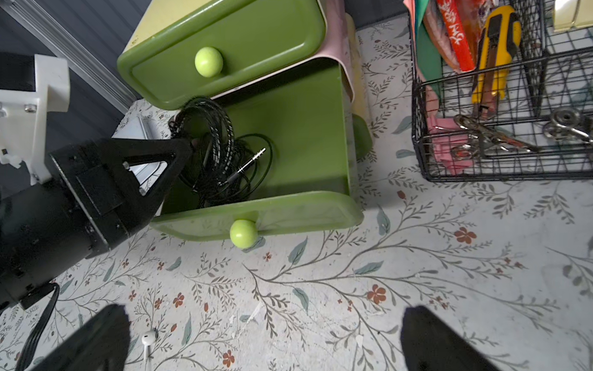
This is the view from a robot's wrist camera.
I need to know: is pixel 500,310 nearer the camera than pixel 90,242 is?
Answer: no
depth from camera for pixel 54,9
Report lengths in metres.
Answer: 0.58 m
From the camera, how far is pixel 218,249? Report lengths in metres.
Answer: 0.39 m
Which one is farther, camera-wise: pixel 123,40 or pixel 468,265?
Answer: pixel 123,40
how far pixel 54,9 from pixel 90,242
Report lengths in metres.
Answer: 0.72 m
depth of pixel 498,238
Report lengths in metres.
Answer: 0.27 m
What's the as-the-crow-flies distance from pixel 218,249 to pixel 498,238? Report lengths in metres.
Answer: 0.30 m
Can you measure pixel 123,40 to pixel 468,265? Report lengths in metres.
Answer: 0.77 m
